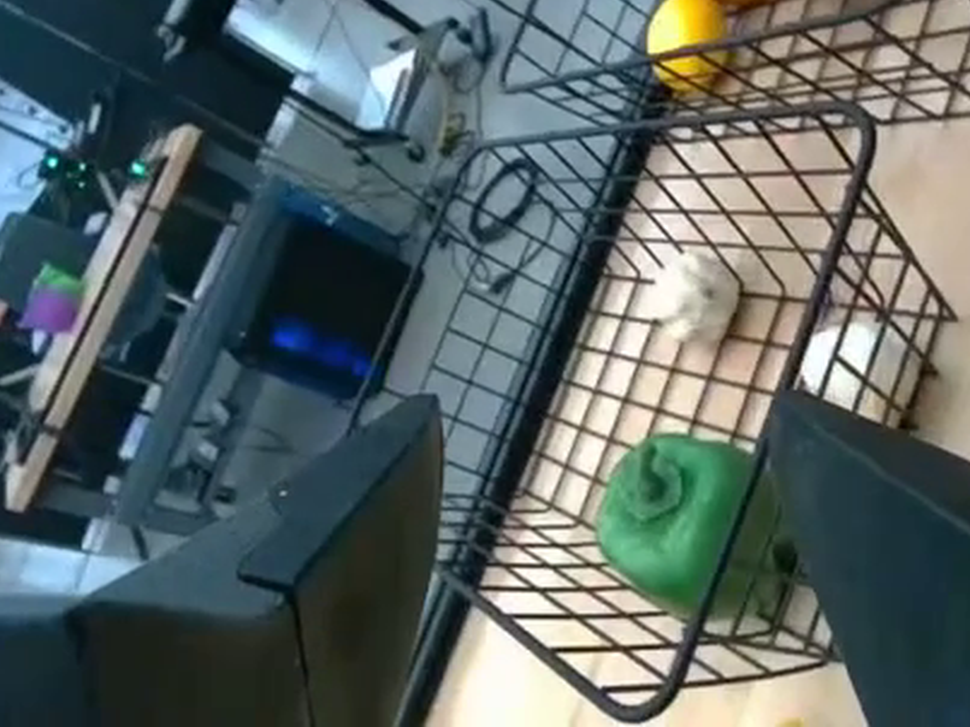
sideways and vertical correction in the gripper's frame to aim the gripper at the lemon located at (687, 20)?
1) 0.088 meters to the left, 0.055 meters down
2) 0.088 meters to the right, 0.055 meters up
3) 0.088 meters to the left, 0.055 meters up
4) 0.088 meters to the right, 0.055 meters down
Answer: 2)
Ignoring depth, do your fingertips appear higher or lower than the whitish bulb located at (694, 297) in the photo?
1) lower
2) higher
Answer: 1)
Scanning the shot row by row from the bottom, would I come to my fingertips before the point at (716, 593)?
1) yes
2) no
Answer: 2)
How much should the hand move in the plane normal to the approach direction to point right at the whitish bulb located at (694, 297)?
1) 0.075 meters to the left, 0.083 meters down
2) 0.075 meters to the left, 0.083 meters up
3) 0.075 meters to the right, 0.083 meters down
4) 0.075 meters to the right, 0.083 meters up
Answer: 3)
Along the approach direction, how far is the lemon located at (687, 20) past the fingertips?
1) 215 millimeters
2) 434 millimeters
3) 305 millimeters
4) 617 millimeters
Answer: 2)
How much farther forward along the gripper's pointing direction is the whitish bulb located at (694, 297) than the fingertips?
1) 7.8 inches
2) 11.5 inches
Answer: 2)
